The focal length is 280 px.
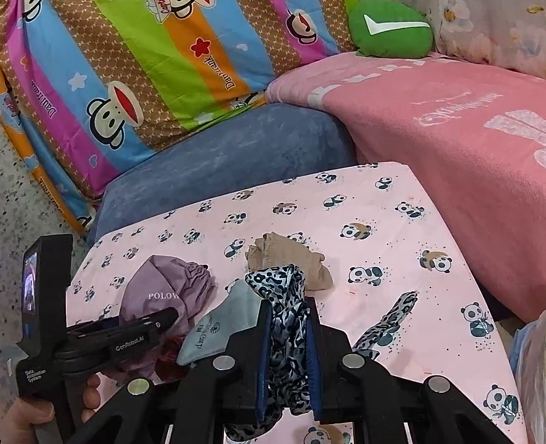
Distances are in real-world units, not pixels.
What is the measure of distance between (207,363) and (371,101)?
597 mm

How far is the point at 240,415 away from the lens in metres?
0.06

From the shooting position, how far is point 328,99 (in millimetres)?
663

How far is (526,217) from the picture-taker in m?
0.25

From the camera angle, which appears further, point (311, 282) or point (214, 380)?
point (311, 282)

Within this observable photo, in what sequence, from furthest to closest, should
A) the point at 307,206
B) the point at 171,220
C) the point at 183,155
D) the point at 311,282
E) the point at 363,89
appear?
the point at 183,155
the point at 363,89
the point at 171,220
the point at 307,206
the point at 311,282

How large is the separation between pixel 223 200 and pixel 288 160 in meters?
0.26

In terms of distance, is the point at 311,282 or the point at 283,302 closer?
the point at 283,302

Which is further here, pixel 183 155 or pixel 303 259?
pixel 183 155

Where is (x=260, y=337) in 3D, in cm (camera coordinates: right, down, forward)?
(-0.5, 3.9, 8.8)

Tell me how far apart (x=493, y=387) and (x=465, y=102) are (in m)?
0.51

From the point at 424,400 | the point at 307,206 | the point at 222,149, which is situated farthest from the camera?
the point at 222,149

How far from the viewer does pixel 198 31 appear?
2.387ft

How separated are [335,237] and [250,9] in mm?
881

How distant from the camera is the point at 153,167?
2.624ft

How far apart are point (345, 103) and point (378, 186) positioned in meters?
0.33

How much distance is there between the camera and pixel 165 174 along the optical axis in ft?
2.32

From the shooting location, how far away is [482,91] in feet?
1.48

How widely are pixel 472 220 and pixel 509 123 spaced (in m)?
0.19

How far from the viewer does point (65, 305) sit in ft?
0.49

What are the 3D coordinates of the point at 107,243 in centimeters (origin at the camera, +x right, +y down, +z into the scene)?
(-36.3, 4.0, 53.0)

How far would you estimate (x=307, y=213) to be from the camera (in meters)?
0.37

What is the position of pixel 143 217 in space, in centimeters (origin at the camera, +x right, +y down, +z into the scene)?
(-29.8, -1.5, 59.2)
